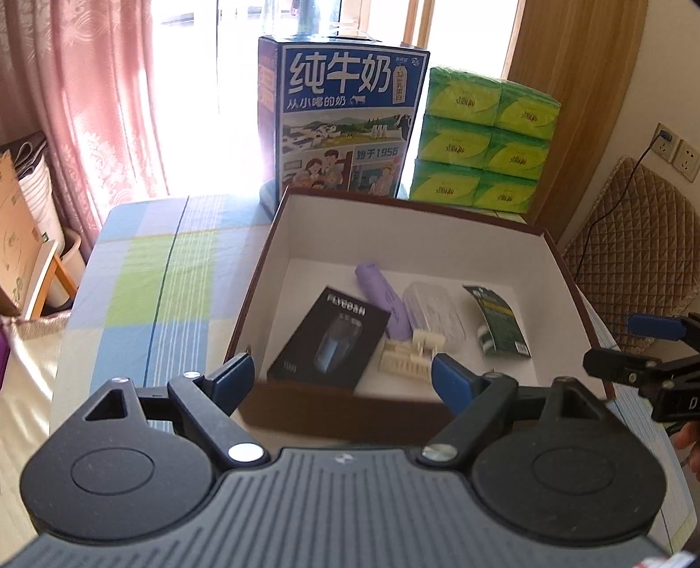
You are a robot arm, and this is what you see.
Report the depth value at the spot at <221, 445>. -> roughly 62 millimeters
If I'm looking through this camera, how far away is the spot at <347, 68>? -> roughly 339 millimeters
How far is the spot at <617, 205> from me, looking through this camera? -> roughly 657 millimeters
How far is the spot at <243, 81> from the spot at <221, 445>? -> roughly 1425 millimeters
